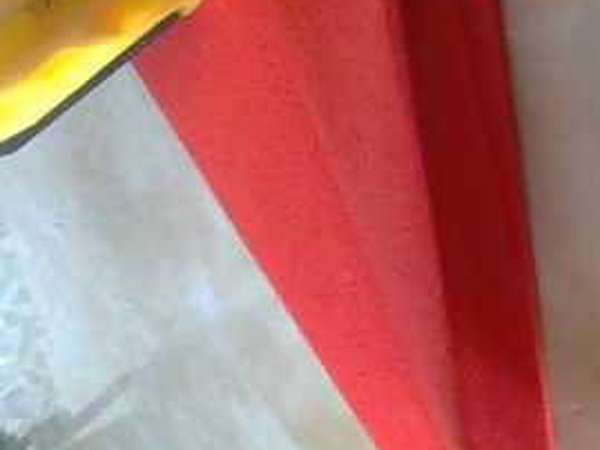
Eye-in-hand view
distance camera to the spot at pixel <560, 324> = 3.3 in
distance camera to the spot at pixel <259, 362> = 6.0 in
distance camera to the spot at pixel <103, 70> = 4.5 in
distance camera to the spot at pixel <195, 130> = 5.1 in
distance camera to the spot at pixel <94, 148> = 7.0 in
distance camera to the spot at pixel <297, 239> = 4.6 in
